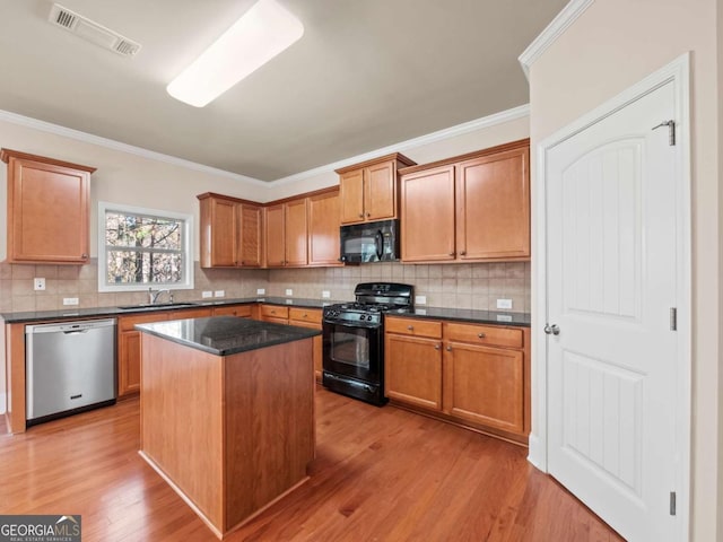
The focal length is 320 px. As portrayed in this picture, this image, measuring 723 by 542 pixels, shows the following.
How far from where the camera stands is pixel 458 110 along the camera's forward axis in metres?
2.88

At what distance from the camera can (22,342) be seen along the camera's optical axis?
8.37ft

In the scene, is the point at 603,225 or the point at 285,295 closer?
the point at 603,225

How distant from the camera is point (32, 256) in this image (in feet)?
9.23

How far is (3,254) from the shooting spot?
2.88 m

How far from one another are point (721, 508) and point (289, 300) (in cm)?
407

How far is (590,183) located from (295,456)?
2.26 meters

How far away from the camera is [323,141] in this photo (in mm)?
3570

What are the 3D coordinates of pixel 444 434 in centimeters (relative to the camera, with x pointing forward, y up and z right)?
(251, -130, 66)

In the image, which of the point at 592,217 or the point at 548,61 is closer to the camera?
the point at 592,217

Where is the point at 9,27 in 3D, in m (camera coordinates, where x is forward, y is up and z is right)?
(1.87, 1.45, -2.09)

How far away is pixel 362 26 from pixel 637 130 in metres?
1.57

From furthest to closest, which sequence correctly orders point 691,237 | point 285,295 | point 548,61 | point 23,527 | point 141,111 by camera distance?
point 285,295 → point 141,111 → point 548,61 → point 23,527 → point 691,237

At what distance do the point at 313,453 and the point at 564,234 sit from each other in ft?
6.68

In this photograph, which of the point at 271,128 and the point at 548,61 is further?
the point at 271,128

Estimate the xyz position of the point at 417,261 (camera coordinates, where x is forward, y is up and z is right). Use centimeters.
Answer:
(313, 10, 55)

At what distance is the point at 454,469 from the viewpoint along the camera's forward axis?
205 centimetres

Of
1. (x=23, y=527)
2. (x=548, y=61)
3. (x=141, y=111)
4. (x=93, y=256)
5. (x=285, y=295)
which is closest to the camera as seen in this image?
(x=23, y=527)

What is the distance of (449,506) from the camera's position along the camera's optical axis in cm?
172

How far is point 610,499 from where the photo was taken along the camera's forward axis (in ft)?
5.21

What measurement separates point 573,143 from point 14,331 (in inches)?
167

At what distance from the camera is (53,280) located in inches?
123

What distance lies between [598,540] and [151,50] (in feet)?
12.3
